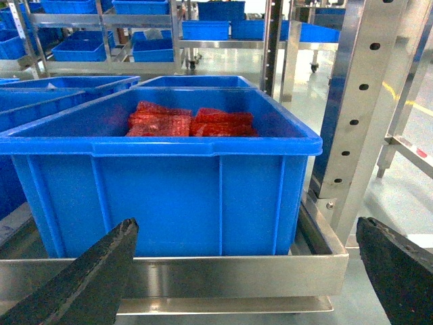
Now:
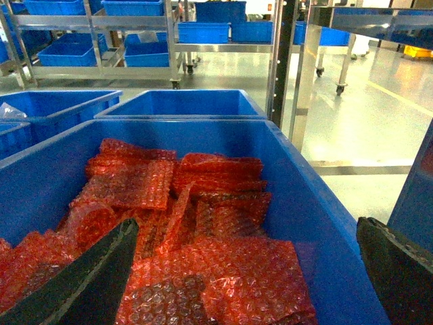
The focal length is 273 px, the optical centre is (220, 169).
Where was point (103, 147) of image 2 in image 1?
[139, 107]
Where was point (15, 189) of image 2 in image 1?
[97, 119]
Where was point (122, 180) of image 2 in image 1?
[156, 125]
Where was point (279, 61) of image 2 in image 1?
[269, 50]
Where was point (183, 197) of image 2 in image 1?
[198, 132]
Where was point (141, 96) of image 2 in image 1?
[157, 79]
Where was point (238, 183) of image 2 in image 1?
[236, 128]
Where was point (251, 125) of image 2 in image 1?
[245, 93]
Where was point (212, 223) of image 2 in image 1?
hidden
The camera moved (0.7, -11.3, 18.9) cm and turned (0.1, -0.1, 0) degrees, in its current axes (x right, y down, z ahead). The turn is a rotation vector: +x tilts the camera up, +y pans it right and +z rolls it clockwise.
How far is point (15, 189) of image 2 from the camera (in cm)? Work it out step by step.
Match in image 1: (97, 119)
Lens distortion: small
Without the rotation = (97, 119) rotated by (-0.1, 0.1, 0) degrees = (98, 120)
Parallax in x = 98 - 15 = 83 px
Pixels from centre = 98 - 220 = -122 px
Depth = (focal length * move right - pixels from centre * move ahead) / parallax = (273 * 0.7 - (-122) * 18.9) / 83 = (191.1 - (-2305.8)) / 83 = 2496.9 / 83 = 30.1 cm
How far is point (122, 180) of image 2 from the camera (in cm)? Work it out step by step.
Match in image 1: (156, 125)
Lens distortion: small
Without the rotation = (156, 125) rotated by (-0.1, 0.1, 0) degrees = (157, 126)
Parallax in y = 126 - 180 = -54 px
Pixels from centre = 126 - 169 = -43 px
Depth = (focal length * move down - pixels from centre * move ahead) / parallax = (273 * (-11.3) - (-43) * 18.9) / (-54) = (-3084.9 - (-812.7)) / (-54) = -2272.2 / (-54) = 42.1 cm
